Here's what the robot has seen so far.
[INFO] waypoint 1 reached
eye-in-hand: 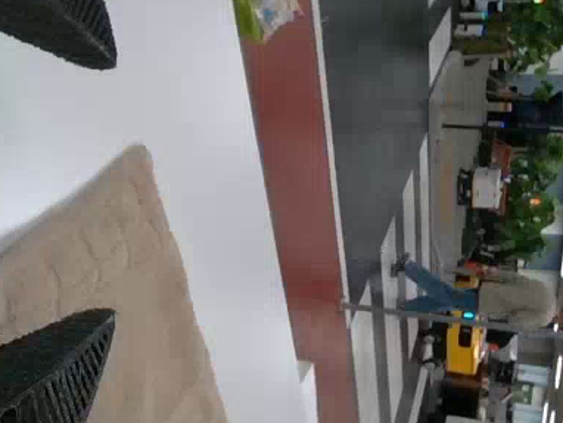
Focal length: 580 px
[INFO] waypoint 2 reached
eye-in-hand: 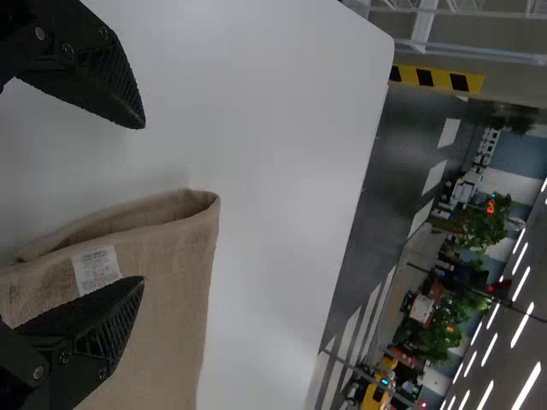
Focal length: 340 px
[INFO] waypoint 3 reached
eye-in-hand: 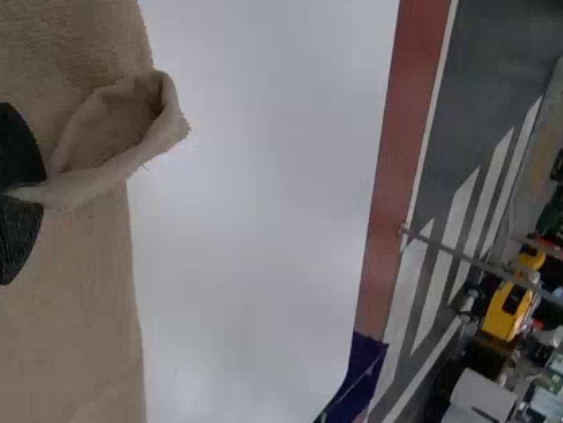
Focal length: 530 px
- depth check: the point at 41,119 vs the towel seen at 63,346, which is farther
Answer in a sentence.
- It's the towel seen at 63,346.
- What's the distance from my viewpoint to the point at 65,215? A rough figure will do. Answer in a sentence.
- Its depth is about 0.3 m.
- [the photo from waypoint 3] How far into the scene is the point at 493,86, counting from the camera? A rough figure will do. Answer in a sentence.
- The camera is 4.4 m from the point at 493,86.
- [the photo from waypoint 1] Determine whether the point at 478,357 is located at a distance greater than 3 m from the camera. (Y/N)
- Y
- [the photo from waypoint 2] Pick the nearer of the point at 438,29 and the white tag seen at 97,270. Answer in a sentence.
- It looks like the white tag seen at 97,270 is nearer.
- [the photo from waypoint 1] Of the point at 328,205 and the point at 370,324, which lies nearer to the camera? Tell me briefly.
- Closer: the point at 328,205
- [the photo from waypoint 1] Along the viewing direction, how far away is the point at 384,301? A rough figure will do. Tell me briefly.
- Roughly 5.2 m from the viewpoint.
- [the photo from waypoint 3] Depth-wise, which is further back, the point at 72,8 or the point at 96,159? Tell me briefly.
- The point at 96,159, by depth.
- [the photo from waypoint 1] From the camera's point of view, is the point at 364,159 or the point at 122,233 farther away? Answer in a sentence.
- The point at 364,159 is farther.
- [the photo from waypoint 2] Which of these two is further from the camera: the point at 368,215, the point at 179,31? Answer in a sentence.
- The point at 368,215 is further.
